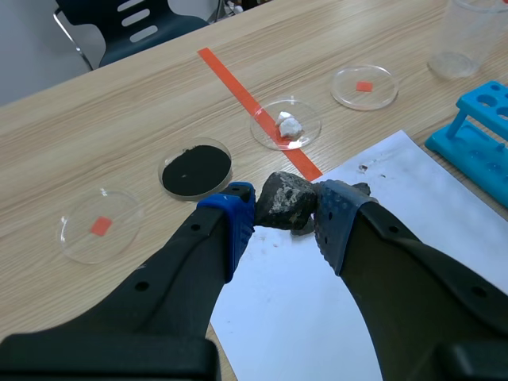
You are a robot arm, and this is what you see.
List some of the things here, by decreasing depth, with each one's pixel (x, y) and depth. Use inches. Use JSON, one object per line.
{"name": "dark chair", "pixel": [109, 16], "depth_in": 39.3}
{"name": "clear petri dish", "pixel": [365, 87], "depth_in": 17.0}
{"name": "clear petri dish", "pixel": [263, 128], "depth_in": 16.0}
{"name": "white rock", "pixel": [290, 128], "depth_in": 15.2}
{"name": "clear plastic cup", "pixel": [469, 31], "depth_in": 15.2}
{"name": "orange tape strip", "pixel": [297, 157], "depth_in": 14.8}
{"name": "clear petri dish", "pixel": [201, 168], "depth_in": 14.8}
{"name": "clear petri dish", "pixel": [103, 224], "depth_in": 13.7}
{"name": "blue test tube rack", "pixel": [483, 159], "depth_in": 13.2}
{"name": "white paper sheet", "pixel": [284, 313], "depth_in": 11.0}

